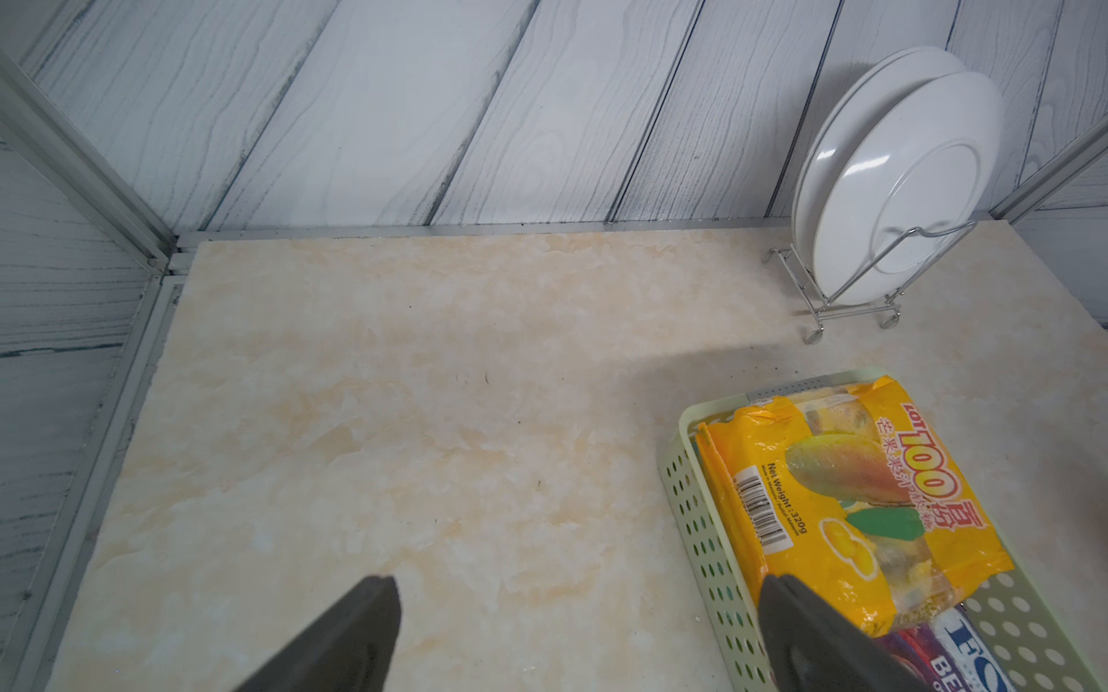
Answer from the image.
**Can you confirm whether the yellow bag at x=848, y=506 is narrower than 110 mm?
A: No B: Yes**
A

**In the frame, which way do you look from the yellow bag at x=848, y=506 to find the basket at x=1013, y=621: down or up?
A: up B: down**
B

